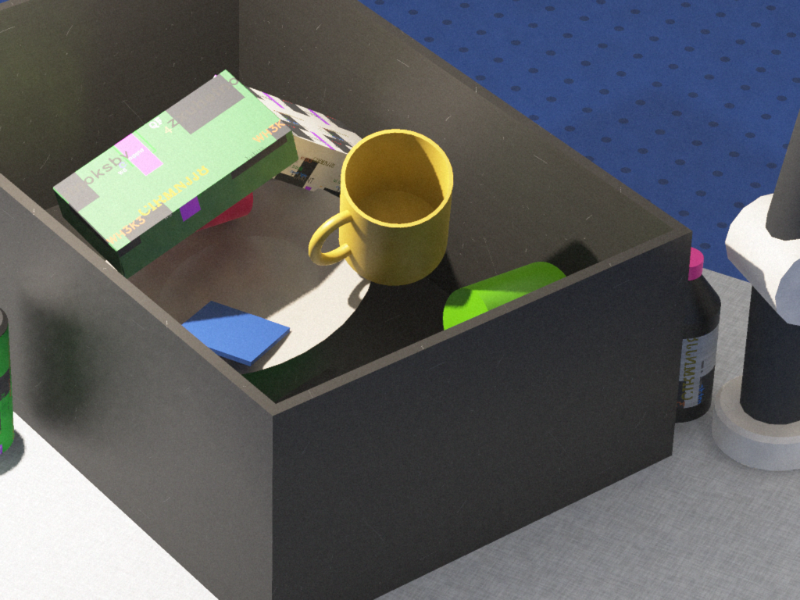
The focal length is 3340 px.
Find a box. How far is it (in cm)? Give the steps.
Location: (176, 173)
Opposite edges: (83, 237), (268, 109)
Span in the image = sqrt((268 - 83)**2 + (237 - 109)**2) = 225 px
Physical span ~ 17.9 cm
Depth = focal length * physical span / span in the image = 3340 * 17.9 / 225 = 265.7 cm
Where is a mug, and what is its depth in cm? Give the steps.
Location: (391, 208)
Opposite edges: (367, 279), (413, 132)
Span in the image = sqrt((413 - 367)**2 + (279 - 132)**2) = 154 px
Physical span ~ 12.7 cm
Depth = focal length * physical span / span in the image = 3340 * 12.7 / 154 = 275.4 cm
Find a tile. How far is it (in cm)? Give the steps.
Location: (234, 332)
Opposite edges: (188, 318), (271, 347)
Span in the image = sqrt((271 - 188)**2 + (347 - 318)**2) = 88 px
Physical span ~ 7.3 cm
Depth = focal length * physical span / span in the image = 3340 * 7.3 / 88 = 277.1 cm
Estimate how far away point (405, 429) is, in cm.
247.5
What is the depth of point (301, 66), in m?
2.943
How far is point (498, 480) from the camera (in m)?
2.576
